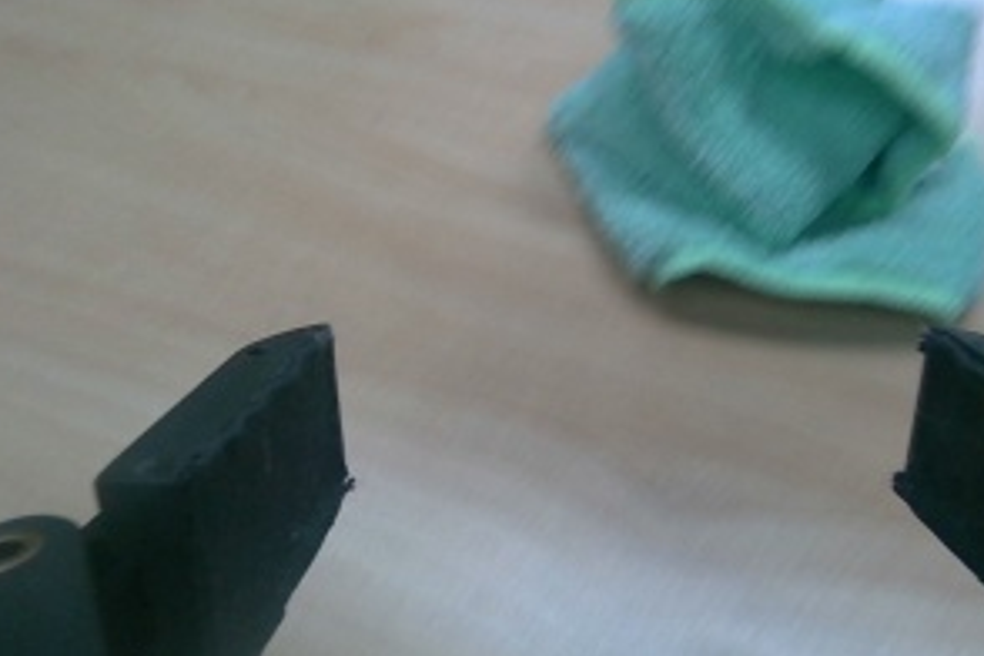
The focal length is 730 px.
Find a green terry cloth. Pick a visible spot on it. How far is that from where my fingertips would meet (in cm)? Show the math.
Where the fingertips would meet: pixel (618, 363), depth ≈ 11.2 cm
Green terry cloth: pixel (778, 165), depth ≈ 19.0 cm
Forward = object depth − fingertip depth = 19.0 − 11.2 = 7.8 cm
Right of the fingertips ≈ 4.8 cm
Down from the fingertips ≈ -4.7 cm
Total distance = √(forward² + right² + down²) = √(7.8² + 4.8² + (-4.7)²) = 10.3 cm
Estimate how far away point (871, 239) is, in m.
0.188
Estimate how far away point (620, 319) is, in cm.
19.9
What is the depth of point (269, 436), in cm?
7.7
